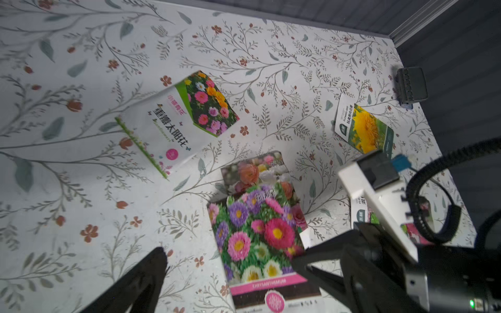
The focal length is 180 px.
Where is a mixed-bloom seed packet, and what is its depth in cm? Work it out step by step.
Pixel: (174, 122)
Endpoints: (139, 149), (217, 87)
Span in the image = √((217 - 139)² + (149 - 87)²) = 100 px
Actual span ≈ 14.8 cm
Distance from the camera = focal length · actual span / span in the image = 180 · 14.8 / 100 = 26.6 cm
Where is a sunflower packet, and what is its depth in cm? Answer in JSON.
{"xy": [364, 132], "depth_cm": 41.3}
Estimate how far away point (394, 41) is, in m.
0.626
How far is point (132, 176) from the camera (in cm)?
22.8
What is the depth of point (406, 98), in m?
0.482
